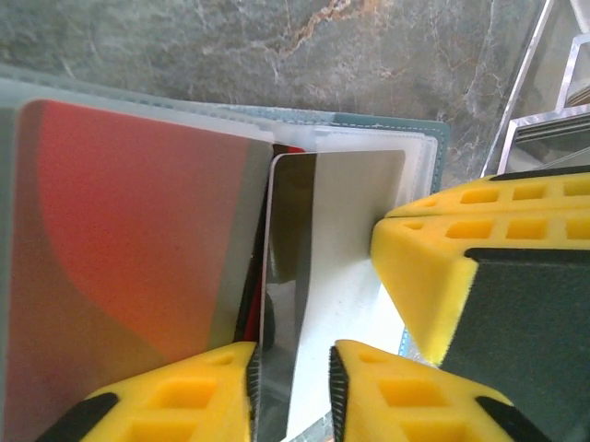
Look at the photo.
If this photo were flipped top-to-bottom, would the red card located at x=129, y=230 be to the right or left of the silver card located at x=350, y=230?
Answer: left
To bring the silver card located at x=350, y=230 into the middle of the view after focusing on the red card located at x=129, y=230, should I tell the operator to pan left or right?
Answer: right
Pulled directly away from the camera, would the red card located at x=129, y=230 lead the way ahead of the silver card located at x=350, y=230?
Answer: no
If a grayscale depth render shows close things white and distant things black, which would be whiter, the silver card located at x=350, y=230 or the red card located at x=129, y=230?
Answer: the red card
